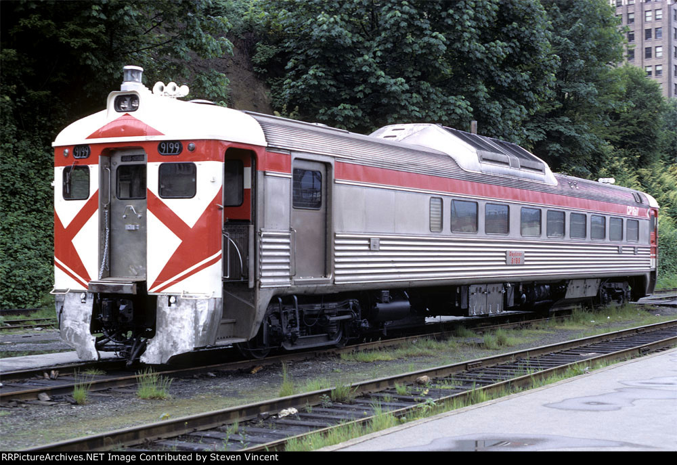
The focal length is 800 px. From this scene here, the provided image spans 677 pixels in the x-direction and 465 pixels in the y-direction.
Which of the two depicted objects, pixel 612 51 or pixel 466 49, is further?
pixel 612 51

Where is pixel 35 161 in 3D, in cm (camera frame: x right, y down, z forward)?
(-747, -175, 1969)

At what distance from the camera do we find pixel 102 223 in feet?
35.2

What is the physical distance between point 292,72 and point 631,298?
12.6 meters

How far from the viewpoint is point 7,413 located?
26.5ft

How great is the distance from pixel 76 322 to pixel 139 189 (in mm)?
1936

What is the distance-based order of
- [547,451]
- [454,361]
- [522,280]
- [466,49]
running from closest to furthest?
[547,451], [454,361], [522,280], [466,49]

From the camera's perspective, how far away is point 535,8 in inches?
1054

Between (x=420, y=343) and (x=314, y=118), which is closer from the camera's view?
(x=420, y=343)

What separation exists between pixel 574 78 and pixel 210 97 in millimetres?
19203

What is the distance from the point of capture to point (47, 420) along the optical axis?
7.90m

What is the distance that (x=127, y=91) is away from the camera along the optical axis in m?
10.6

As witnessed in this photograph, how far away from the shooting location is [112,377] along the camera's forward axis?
10.1 m

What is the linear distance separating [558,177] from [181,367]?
11.5 metres

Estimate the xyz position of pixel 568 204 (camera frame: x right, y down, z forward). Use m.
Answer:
(5.55, -0.67, 19.28)

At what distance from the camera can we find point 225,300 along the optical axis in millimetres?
10438

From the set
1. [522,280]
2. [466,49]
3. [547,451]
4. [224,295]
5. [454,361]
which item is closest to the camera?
[547,451]

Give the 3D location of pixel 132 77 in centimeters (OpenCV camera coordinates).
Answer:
(-277, -208, 1073)

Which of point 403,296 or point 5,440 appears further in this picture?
point 403,296

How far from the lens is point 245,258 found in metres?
10.6

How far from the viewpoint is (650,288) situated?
24547 mm

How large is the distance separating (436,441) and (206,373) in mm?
4921

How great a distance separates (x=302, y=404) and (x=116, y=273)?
3.60m
